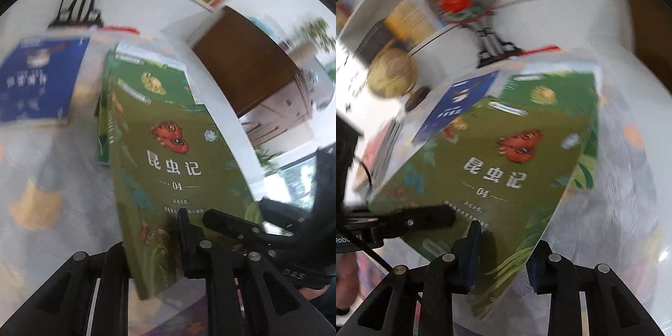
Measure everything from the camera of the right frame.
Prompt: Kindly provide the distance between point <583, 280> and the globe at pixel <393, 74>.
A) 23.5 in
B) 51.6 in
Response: A)

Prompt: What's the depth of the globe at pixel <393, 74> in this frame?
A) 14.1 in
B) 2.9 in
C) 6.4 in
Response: A)

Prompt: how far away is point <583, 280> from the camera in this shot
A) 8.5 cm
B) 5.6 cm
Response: B)

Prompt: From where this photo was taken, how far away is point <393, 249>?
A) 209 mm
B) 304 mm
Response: A)

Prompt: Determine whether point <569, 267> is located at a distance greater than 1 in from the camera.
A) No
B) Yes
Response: B)

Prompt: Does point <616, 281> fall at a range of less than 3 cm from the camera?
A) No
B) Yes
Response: A)

